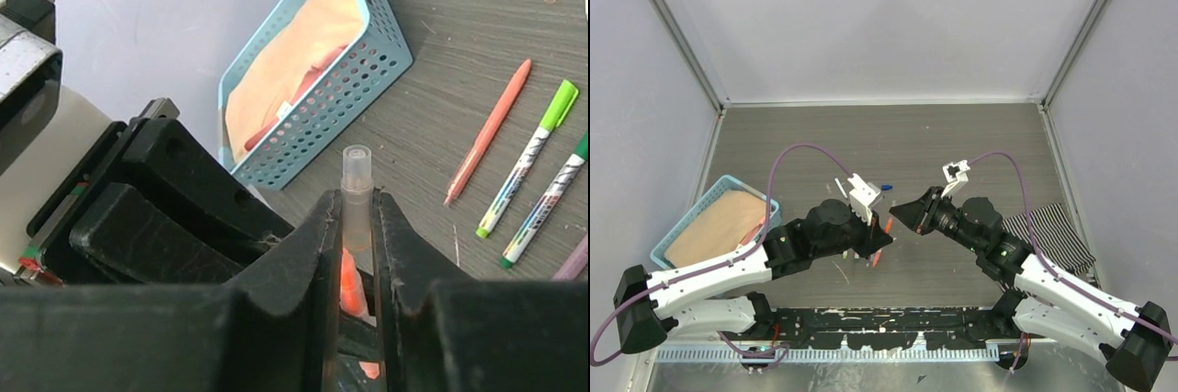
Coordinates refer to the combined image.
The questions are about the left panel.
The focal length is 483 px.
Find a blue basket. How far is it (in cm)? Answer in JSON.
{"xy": [357, 92], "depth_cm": 54.6}
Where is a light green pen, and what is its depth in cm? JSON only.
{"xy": [529, 157], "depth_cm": 37.9}
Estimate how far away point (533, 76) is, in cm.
40.9
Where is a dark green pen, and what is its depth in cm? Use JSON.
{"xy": [563, 184], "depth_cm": 35.0}
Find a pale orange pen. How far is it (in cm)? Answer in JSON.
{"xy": [490, 129], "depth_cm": 41.5}
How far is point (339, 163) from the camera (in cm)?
57.8
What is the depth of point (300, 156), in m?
0.608
